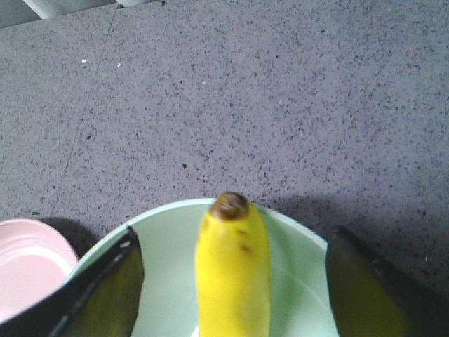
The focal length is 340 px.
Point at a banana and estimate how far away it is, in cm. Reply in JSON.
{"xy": [233, 248], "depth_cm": 16.4}
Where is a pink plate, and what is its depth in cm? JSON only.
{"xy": [38, 259], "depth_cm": 32.4}
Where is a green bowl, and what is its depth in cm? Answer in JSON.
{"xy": [165, 229], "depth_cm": 21.2}
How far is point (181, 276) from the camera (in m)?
0.245
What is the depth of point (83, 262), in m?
0.203
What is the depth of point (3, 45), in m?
0.528
